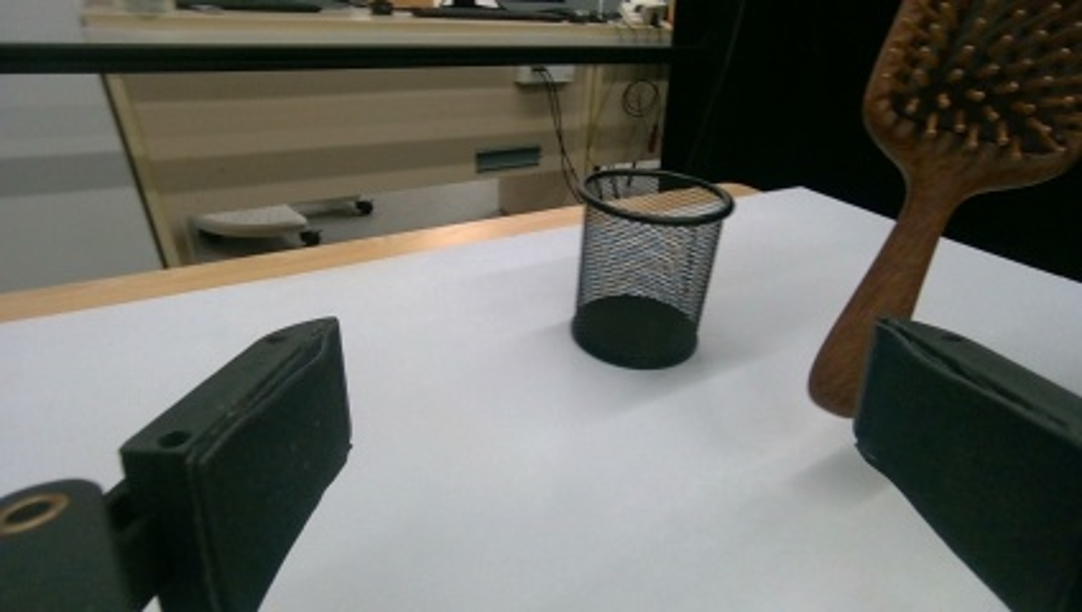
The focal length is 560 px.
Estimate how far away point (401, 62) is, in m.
1.072
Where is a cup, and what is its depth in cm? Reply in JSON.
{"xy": [649, 269], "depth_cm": 30.2}
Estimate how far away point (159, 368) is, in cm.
31.3
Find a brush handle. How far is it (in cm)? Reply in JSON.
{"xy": [894, 279], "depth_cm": 22.7}
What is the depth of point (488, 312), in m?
0.385
